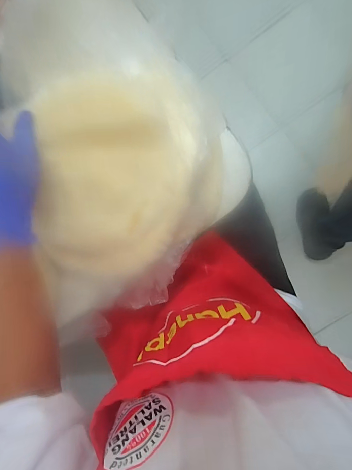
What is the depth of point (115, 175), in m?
0.320
